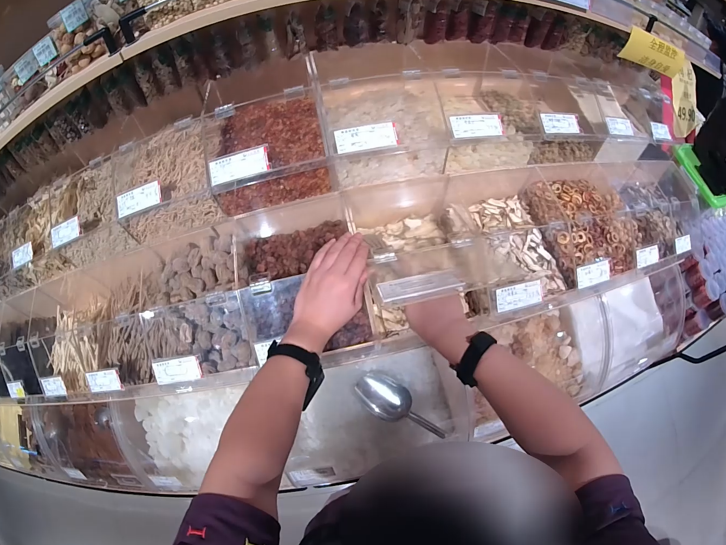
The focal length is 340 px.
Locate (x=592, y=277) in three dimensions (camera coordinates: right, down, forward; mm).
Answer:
(429, 8, 518)

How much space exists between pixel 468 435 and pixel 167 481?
0.705 m

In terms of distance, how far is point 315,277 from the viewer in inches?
17.85

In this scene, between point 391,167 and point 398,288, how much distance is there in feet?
0.825

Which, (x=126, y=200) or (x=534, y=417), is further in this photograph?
(x=126, y=200)

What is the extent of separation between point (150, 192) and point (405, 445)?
2.467ft

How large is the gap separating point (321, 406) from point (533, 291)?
0.547 meters

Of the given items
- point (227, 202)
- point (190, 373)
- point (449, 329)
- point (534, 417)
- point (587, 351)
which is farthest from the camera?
point (587, 351)

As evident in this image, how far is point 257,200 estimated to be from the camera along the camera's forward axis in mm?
530

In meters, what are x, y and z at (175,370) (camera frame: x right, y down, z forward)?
(-0.306, 0.159, 0.467)

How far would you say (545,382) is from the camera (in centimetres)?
32.7

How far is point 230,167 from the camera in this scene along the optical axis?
0.466 m

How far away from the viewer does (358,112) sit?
0.600 meters

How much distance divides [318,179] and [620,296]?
0.911m

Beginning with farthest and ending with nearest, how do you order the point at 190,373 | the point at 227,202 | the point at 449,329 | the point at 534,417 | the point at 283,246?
1. the point at 283,246
2. the point at 227,202
3. the point at 190,373
4. the point at 449,329
5. the point at 534,417

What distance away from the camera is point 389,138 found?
48.4cm

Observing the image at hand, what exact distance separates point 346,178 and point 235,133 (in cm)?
25.8

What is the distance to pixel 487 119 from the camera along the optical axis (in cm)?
49.2

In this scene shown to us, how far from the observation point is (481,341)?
378mm

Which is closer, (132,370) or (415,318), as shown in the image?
(415,318)

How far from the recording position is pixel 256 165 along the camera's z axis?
0.470m

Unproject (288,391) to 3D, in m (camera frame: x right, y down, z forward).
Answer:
(-0.084, 0.133, 0.352)

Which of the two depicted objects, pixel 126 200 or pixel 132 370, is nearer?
pixel 126 200
